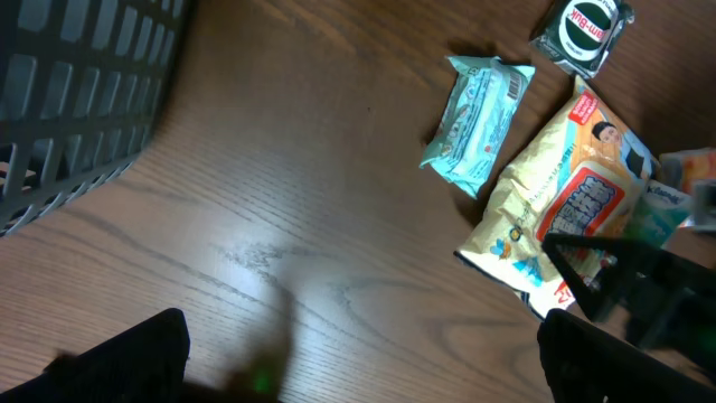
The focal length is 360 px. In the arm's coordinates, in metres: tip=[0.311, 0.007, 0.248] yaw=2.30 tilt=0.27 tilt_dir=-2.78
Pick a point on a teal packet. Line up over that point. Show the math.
Teal packet: pixel (490, 85)
Going straight down, the gripper lands at: (333, 183)
Gap right in the image ~ 0.129 m
Gap up in the image ~ 0.089 m
Image right, in the arm's axes = (cos(yaw), sin(yaw)) = (cos(2.30), sin(2.30)) = (-0.666, 0.746)
Image up, in the arm's axes = (-sin(yaw), cos(yaw)) = (-0.746, -0.666)
Move = gap right * image right + gap up * image up = 0.129 * (-0.666, 0.746) + 0.089 * (-0.746, -0.666) = (-0.152, 0.037) m
Target = tip + move = (0.311, 0.007) + (-0.152, 0.037) = (0.159, 0.044) m
Length of the move = sqrt((-0.152)**2 + 0.037**2) = 0.156 m
Lined up to begin with (within 0.02 m)? 0.156 >= 0.02, so no
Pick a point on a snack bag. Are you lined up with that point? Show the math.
Snack bag: pixel (571, 184)
Going straight down, the gripper lands at: (333, 183)
Gap right in the image ~ 0.215 m
Gap up in the image ~ 0.005 m
Image right, in the arm's axes = (cos(yaw), sin(yaw)) = (cos(2.30), sin(2.30)) = (-0.666, 0.746)
Image up, in the arm's axes = (-sin(yaw), cos(yaw)) = (-0.746, -0.666)
Move = gap right * image right + gap up * image up = 0.215 * (-0.666, 0.746) + 0.005 * (-0.746, -0.666) = (-0.147, 0.157) m
Target = tip + move = (0.311, 0.007) + (-0.147, 0.157) = (0.164, 0.164) m
Length of the move = sqrt((-0.147)**2 + 0.157**2) = 0.215 m
Lined up (within 0.02 m)? 0.215 >= 0.02, so no
